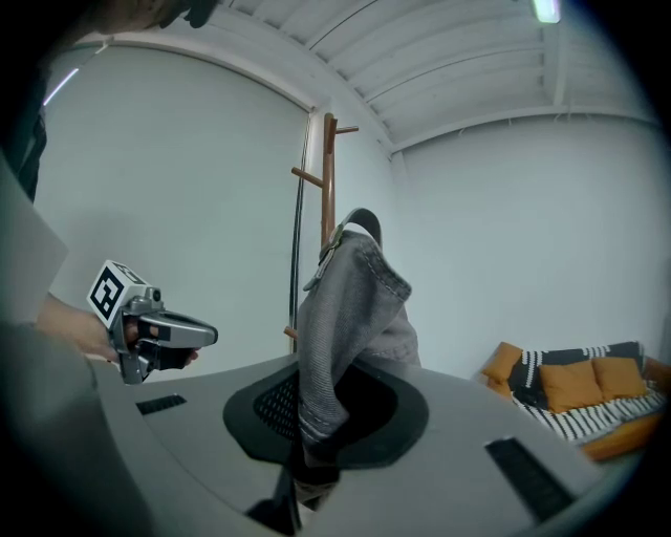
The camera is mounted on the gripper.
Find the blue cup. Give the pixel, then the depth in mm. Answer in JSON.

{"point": null, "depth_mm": null}

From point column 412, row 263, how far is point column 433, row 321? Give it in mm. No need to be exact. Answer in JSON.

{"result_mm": 551}

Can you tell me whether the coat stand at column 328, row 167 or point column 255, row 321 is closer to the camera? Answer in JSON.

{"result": "coat stand at column 328, row 167"}

